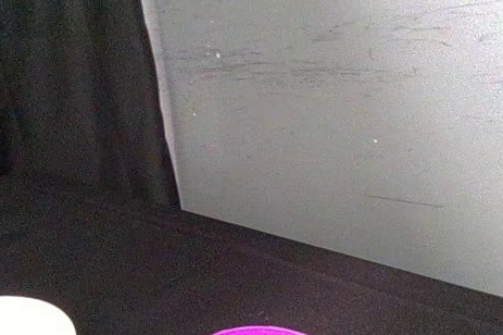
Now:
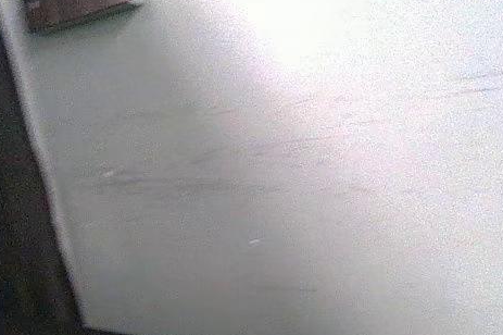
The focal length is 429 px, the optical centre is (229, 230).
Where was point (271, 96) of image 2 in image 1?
out of view
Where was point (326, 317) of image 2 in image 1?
[450, 237]
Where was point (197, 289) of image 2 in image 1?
[301, 192]
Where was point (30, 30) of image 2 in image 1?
out of view
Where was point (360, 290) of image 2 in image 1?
[502, 209]
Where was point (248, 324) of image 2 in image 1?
[353, 236]
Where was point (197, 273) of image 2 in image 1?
[303, 173]
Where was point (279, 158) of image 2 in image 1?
[424, 33]
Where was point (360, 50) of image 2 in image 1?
out of view
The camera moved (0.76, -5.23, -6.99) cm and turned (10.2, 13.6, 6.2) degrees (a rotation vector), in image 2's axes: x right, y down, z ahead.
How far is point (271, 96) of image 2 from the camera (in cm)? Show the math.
In image 1: out of view, so can't triangulate
Depth by eye ≈ 69.2 cm
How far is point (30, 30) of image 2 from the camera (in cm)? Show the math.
In image 1: out of view, so can't triangulate
Depth by eye ≈ 83.1 cm
